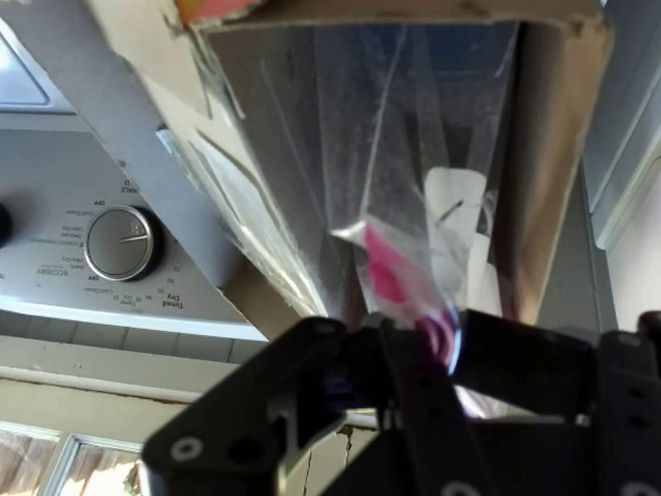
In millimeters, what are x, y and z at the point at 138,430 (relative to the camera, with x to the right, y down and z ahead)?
(-258, 247, 679)

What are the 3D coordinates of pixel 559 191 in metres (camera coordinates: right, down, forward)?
(0.078, -0.019, 0.171)

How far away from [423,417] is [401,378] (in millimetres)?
12

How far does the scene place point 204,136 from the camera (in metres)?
0.20

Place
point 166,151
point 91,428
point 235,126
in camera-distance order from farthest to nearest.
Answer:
point 91,428 > point 166,151 > point 235,126

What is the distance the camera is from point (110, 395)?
0.71 m

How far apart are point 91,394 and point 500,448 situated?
74.8 centimetres

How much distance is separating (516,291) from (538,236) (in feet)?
0.15

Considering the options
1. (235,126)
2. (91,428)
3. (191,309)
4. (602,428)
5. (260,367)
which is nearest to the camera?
(602,428)

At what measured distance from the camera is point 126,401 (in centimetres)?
70.3

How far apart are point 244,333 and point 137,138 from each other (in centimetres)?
25.2

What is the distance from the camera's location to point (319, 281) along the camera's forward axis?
254 millimetres

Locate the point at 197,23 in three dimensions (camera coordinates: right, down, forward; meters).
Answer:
(-0.033, -0.056, 0.127)

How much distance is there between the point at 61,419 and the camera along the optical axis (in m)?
0.70

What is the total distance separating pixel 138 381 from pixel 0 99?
0.37m

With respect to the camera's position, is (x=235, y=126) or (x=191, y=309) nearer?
(x=235, y=126)

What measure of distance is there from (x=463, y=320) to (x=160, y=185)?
8.07 inches

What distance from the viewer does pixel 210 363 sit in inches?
26.30

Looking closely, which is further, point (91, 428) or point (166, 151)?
point (91, 428)

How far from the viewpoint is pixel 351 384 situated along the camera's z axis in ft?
0.39

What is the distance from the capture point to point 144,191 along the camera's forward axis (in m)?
0.28

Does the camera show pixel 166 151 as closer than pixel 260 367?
No

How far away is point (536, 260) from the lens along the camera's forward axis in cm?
20.4
